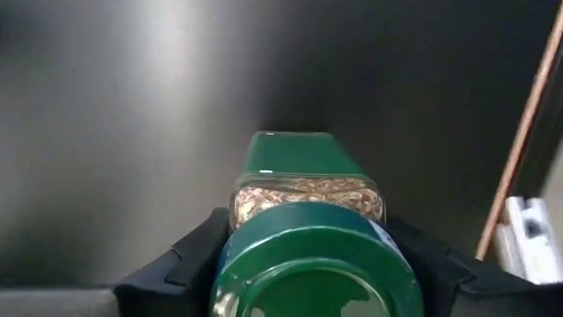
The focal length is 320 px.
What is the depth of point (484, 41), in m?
0.159
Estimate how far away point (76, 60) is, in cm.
16.4
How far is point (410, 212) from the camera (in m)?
0.193
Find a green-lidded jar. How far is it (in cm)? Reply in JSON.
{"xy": [316, 277], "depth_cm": 6.3}
